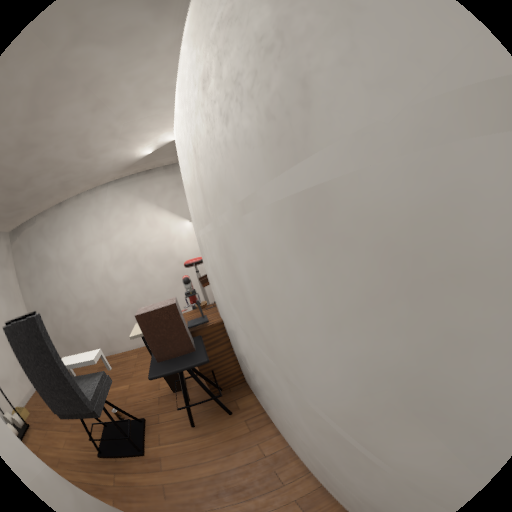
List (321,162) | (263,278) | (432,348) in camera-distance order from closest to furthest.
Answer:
(432,348)
(321,162)
(263,278)

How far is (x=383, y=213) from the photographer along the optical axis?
4.85 inches

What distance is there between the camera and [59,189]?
5.366 ft

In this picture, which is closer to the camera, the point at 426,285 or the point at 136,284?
the point at 426,285

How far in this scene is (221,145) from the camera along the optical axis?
0.392m

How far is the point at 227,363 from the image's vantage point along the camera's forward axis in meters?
1.532

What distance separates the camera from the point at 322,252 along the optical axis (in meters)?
0.206

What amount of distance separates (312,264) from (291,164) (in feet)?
0.396

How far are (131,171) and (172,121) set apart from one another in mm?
1265

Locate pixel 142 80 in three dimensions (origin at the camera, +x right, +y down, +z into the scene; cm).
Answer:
(-84.3, -130.4, 85.5)

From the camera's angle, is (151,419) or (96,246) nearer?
(151,419)

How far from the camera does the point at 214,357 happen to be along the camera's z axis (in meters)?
1.486

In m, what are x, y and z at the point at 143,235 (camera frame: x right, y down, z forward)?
(-1.690, -0.308, 2.599)

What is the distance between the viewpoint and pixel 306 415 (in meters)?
0.398

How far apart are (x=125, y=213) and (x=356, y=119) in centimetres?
317.0

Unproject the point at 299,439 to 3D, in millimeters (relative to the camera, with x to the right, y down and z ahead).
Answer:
(186, 783, 560)

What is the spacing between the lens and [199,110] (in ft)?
1.568

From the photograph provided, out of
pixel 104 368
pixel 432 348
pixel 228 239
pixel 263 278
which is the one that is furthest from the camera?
pixel 104 368

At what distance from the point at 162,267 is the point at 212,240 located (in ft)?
7.515

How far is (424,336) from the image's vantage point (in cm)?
10.5

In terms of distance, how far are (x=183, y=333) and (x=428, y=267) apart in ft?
4.386

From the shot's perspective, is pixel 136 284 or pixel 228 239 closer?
pixel 228 239

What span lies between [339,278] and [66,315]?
3.885m
